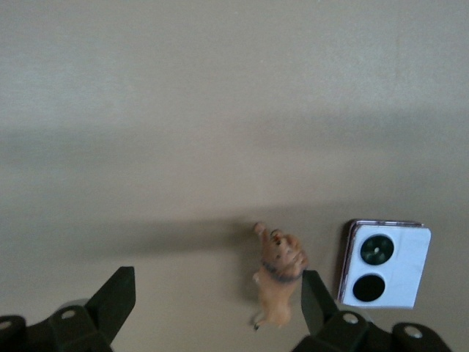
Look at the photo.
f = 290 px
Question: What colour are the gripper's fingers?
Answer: The gripper's fingers are black.

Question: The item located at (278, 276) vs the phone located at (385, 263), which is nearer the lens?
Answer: The item located at (278, 276)

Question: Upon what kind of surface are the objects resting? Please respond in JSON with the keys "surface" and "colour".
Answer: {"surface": "plain, smooth, flat surface", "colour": "grey-beige"}

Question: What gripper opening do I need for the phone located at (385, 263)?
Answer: 3.0 inches

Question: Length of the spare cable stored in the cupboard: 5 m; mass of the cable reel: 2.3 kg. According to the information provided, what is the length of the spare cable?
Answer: 5 m

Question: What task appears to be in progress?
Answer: Possibly picking up a small animal figurine

